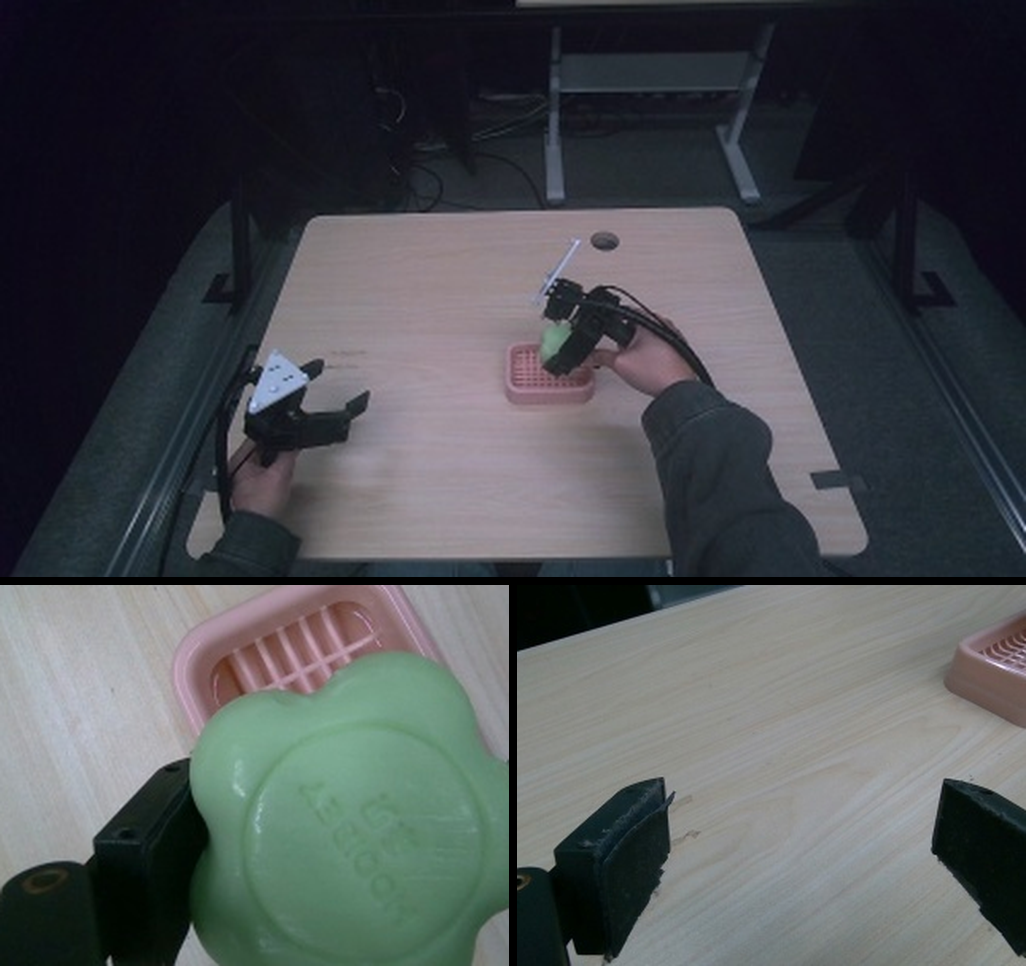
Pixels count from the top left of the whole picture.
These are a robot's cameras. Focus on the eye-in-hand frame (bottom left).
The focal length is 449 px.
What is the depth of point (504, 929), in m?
0.17
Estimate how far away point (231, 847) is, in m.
0.07
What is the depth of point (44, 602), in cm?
17.9
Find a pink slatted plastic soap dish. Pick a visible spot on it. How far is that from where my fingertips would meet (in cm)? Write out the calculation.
Where the fingertips would meet: at (347, 785), depth ≈ 11.2 cm
Pink slatted plastic soap dish: at (289, 645), depth ≈ 15.7 cm
Forward = object depth − fingertip depth = 15.7 − 11.2 = 4.5 cm
Right of the fingertips ≈ -1.7 cm
Down from the fingertips ≈ -4.6 cm
Total distance = √(forward² + right² + down²) = √(4.5² + (-1.7)² + (-4.6)²) = 6.7 cm
